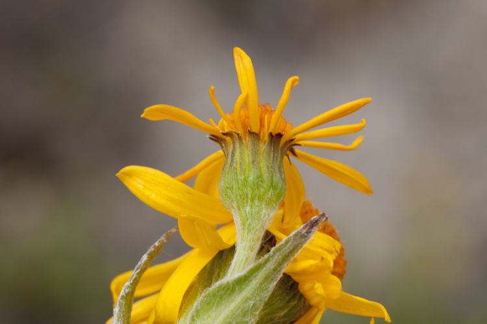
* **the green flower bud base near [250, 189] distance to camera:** 4.6 cm
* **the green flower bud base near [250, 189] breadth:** 0.6 cm
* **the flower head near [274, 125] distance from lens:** 4.8 cm
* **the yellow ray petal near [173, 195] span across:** 0.3 cm
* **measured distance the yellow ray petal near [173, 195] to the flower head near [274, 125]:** 1.2 cm
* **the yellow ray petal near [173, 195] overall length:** 1.2 cm
